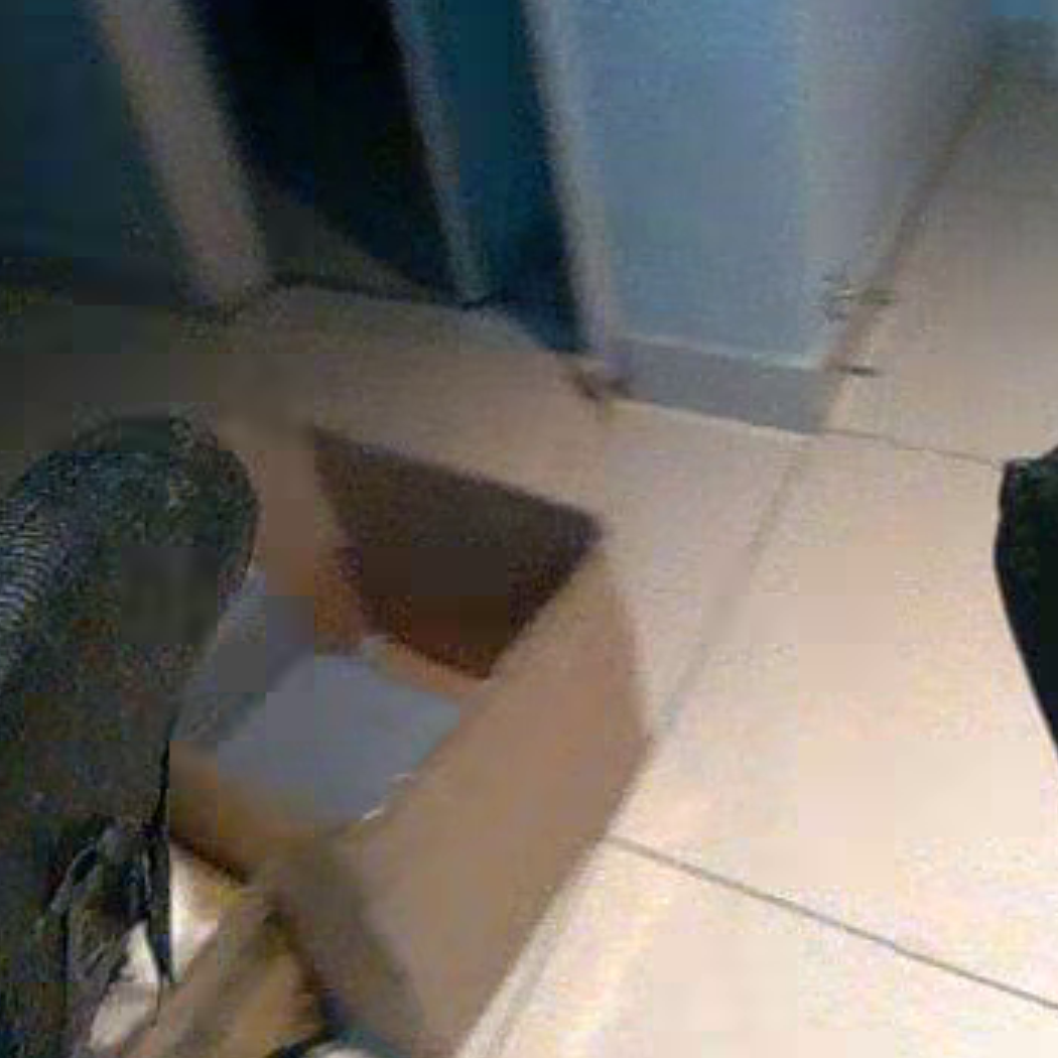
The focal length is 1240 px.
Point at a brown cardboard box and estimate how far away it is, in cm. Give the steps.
Location: (539, 675)
Opposite edges: (365, 1033), (451, 474)
Span in the image = sqrt((451 - 365)^2 + (1033 - 474)^2) = 566 px
Actual span: about 39.0 cm
Depth = focal length * actual span / span in the image = 1240 * 39.0 / 566 = 85.4 cm
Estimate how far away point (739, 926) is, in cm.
88.1
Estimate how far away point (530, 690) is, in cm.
81.5
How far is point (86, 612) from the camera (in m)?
0.072
